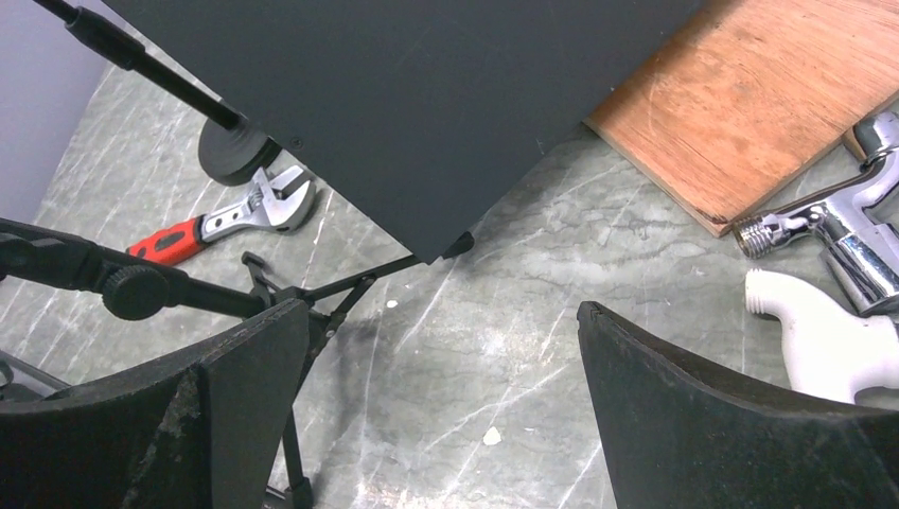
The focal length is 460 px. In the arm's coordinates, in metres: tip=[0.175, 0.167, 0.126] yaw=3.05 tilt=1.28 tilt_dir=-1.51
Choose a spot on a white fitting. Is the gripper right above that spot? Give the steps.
White fitting: at (841, 347)
Spot straight below the gripper: (547, 359)
Error right in the picture: about 0.125 m
Error up in the picture: about -0.007 m (measured in the arm's xy plane; from this camera angle, the point appears above the landing spot)
Picture right, in the arm's axes = (cos(yaw), sin(yaw)) = (cos(3.05), sin(3.05)) = (-0.996, 0.091)
Picture up, in the arm's axes = (-sin(yaw), cos(yaw)) = (-0.091, -0.996)
Move = error right * picture right + error up * picture up = 0.125 * (-0.996, 0.091) + (-0.007) * (-0.091, -0.996) = (-0.124, 0.018) m
Target = tip + move = (0.175, 0.167) + (-0.124, 0.018) = (0.051, 0.185) m
Length of the move = sqrt((-0.124)^2 + 0.018^2) = 0.125 m
Lined up (within 0.02 m)? 0.125 >= 0.02, so no
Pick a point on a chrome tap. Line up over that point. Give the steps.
Chrome tap: at (831, 216)
Spot straight below the gripper: (547, 359)
Error right in the picture: about 0.136 m
Error up in the picture: about 0.050 m
Picture right, in the arm's axes = (cos(yaw), sin(yaw)) = (cos(3.05), sin(3.05)) = (-0.996, 0.091)
Picture up, in the arm's axes = (-sin(yaw), cos(yaw)) = (-0.091, -0.996)
Move = error right * picture right + error up * picture up = 0.136 * (-0.996, 0.091) + 0.050 * (-0.091, -0.996) = (-0.140, -0.037) m
Target = tip + move = (0.175, 0.167) + (-0.140, -0.037) = (0.035, 0.130) m
Length of the move = sqrt((-0.140)^2 + (-0.037)^2) = 0.145 m
Lined up before moving (within 0.02 m)? 0.145 >= 0.02, so no
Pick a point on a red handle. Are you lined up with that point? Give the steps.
Red handle: at (173, 244)
Spot straight below the gripper: (547, 359)
Error right in the picture: about -0.327 m
Error up in the picture: about 0.119 m
Picture right, in the arm's axes = (cos(yaw), sin(yaw)) = (cos(3.05), sin(3.05)) = (-0.996, 0.091)
Picture up, in the arm's axes = (-sin(yaw), cos(yaw)) = (-0.091, -0.996)
Move = error right * picture right + error up * picture up = -0.327 * (-0.996, 0.091) + 0.119 * (-0.091, -0.996) = (0.315, -0.148) m
Target = tip + move = (0.175, 0.167) + (0.315, -0.148) = (0.490, 0.019) m
Length of the move = sqrt(0.315^2 + (-0.148)^2) = 0.348 m
Lined up (within 0.02 m)? 0.348 >= 0.02, so no
